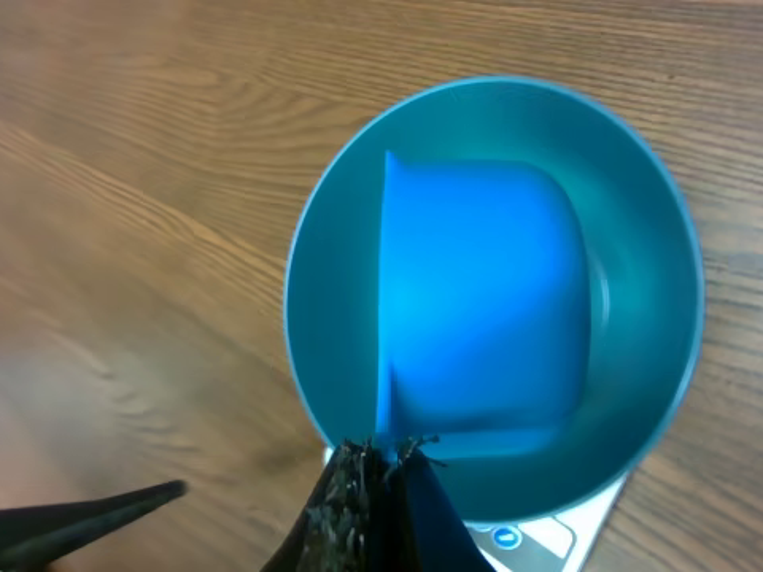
Say the move that gets the fingers lined up with the small blue scoop seen at [484, 270]. Round it. Don't use digits. -> Right by one inch; up by one inch.
How close are the fingertips to the bowl seen at [518, 119], distance-wise? Round it. Don't use digits. -> Six inches.
In which direction and by how much should the end effector translate sideways to align with the scale seen at [544, 545]? Round it. Don't use digits. -> Right by three inches.
Report the distance the small blue scoop seen at [484, 270] lies ahead of the fingertips along the gripper's heading. Round it. Don't use digits. -> One inch.
How far must the end effector move forward until its tips are level with the scale seen at [544, 545]? Round it. Don't use digits. -> Four inches.
